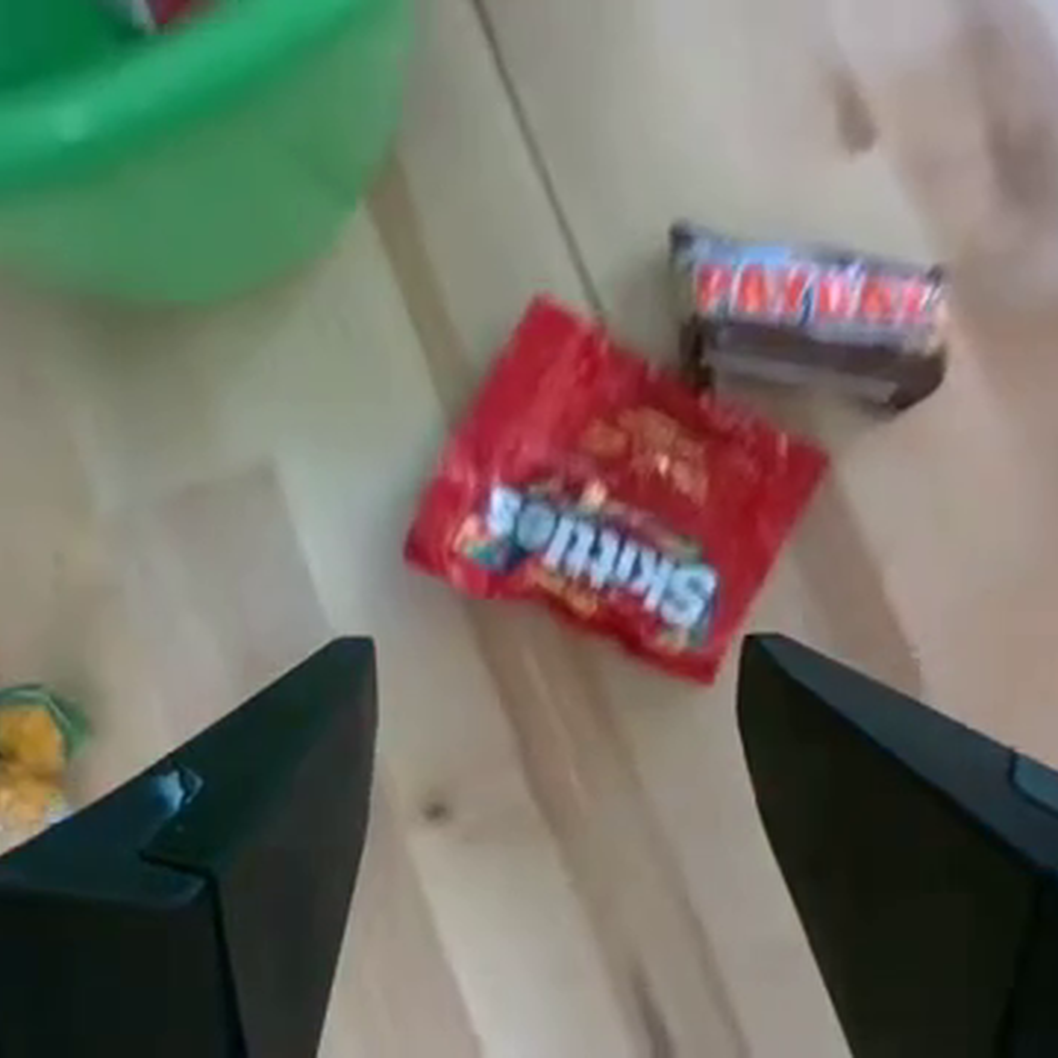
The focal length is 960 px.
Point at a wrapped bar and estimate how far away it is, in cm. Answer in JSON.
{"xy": [815, 310], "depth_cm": 22.0}
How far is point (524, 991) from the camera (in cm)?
22.3
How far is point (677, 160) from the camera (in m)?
0.244
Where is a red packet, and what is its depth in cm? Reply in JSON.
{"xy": [612, 527], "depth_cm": 22.7}
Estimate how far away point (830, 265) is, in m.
0.223
